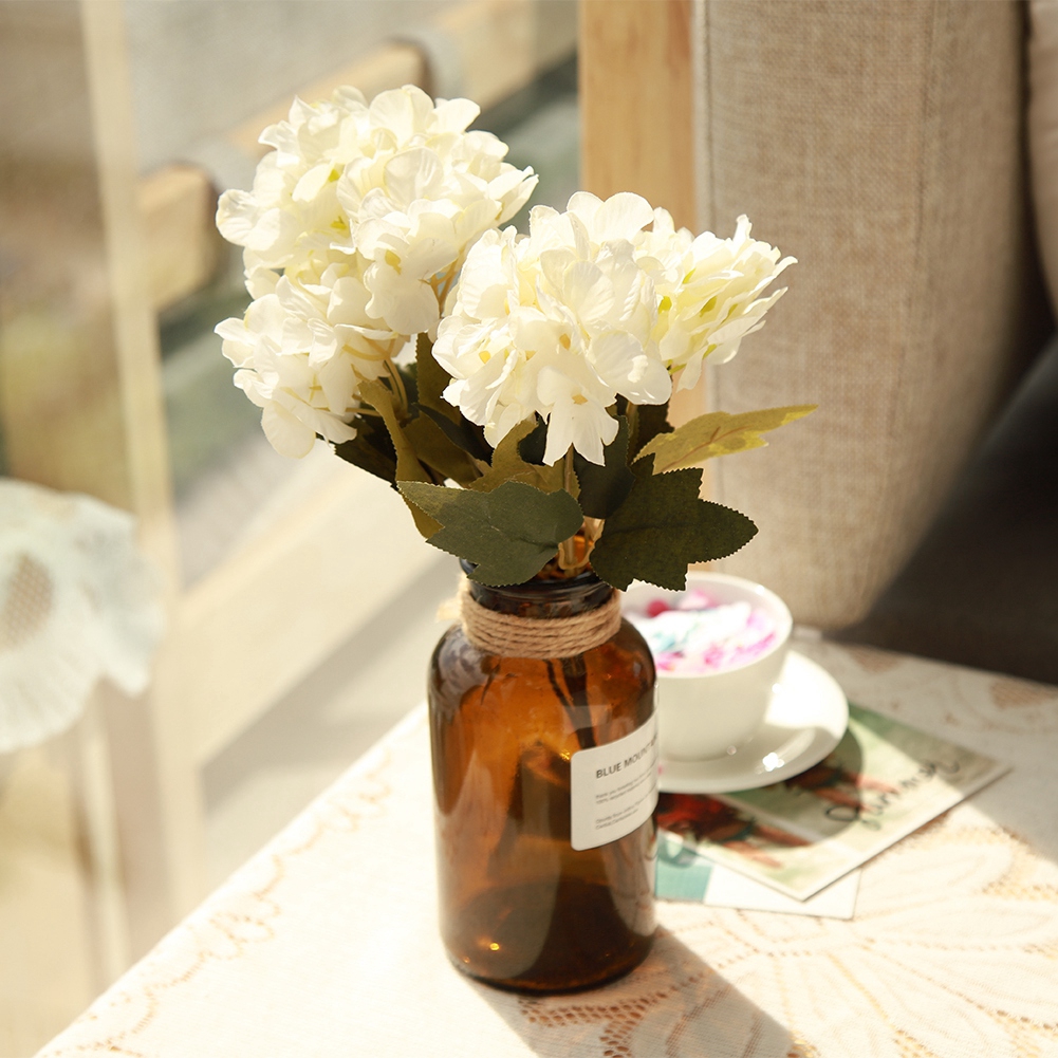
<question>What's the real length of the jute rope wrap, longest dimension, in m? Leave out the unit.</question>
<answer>0.052</answer>
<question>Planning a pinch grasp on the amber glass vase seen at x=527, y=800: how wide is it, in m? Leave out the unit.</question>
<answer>0.076</answer>
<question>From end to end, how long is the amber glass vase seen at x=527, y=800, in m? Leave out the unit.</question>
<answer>0.142</answer>
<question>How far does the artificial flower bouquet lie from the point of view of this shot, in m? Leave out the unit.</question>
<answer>0.581</answer>
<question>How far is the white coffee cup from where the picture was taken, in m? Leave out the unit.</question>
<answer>0.770</answer>
